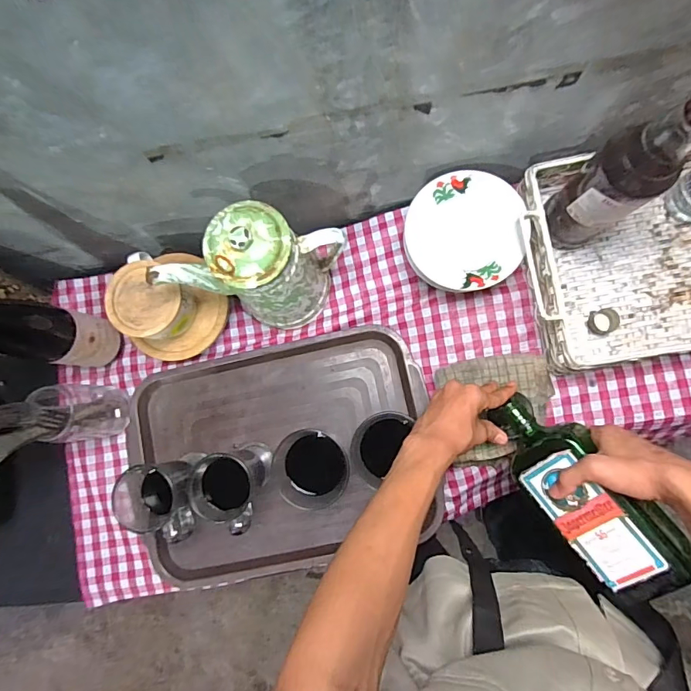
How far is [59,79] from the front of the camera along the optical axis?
1.136ft

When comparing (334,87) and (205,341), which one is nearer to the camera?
(334,87)

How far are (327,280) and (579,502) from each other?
417 millimetres

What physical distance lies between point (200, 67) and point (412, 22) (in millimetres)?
172

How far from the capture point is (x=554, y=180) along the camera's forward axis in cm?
60.1

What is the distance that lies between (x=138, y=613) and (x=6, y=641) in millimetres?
353

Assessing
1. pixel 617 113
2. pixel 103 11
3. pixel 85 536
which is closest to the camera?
pixel 103 11

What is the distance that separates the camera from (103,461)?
65.2 centimetres

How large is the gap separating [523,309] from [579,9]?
33.0 cm

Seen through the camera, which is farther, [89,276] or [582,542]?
[89,276]

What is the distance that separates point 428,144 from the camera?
20.11 inches

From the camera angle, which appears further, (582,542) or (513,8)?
(582,542)

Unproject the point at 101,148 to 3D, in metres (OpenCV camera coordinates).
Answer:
(-0.242, -0.196, 0.440)

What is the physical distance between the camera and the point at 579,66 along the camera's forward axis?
0.421m

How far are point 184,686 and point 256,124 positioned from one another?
1.431 m

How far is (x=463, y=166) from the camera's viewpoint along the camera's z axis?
56.8 cm

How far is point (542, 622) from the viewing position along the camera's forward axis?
0.390m

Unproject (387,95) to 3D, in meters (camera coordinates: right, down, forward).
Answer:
(0.040, -0.237, 0.420)

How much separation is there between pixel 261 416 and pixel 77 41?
1.542 ft

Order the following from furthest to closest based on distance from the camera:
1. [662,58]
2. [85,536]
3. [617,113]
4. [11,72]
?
[85,536] → [617,113] → [662,58] → [11,72]

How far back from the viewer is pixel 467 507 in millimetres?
637

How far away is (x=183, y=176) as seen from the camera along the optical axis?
1.667 ft

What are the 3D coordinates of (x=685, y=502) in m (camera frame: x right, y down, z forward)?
(0.289, 0.133, 0.376)
